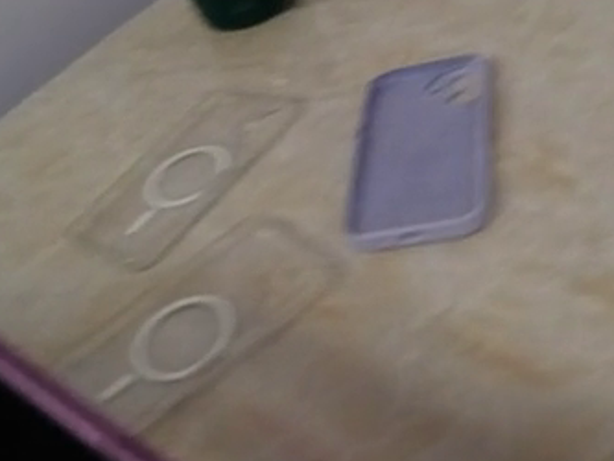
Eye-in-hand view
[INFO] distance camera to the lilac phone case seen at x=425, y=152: 51.0 cm
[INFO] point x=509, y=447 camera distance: 36.1 cm
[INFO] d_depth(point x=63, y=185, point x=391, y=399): 22.8 cm
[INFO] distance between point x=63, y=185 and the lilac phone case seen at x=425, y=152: 25.8 cm
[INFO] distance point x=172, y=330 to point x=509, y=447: 19.4 cm
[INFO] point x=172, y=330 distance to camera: 48.2 cm
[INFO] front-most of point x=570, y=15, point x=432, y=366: Point x=432, y=366
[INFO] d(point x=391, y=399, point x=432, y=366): 2.3 cm
